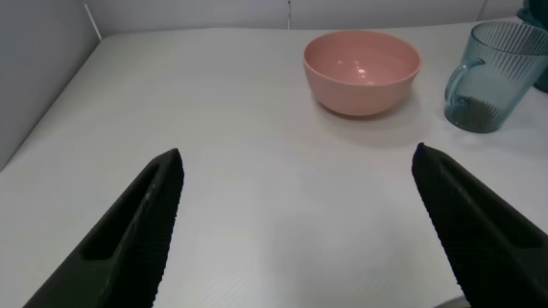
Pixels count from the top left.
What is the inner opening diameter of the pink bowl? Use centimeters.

13.1 cm

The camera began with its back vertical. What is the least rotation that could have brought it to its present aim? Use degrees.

43°

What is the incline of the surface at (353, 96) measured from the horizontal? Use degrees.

73°

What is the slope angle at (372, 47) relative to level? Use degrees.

70°

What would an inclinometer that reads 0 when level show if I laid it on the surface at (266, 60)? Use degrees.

0°

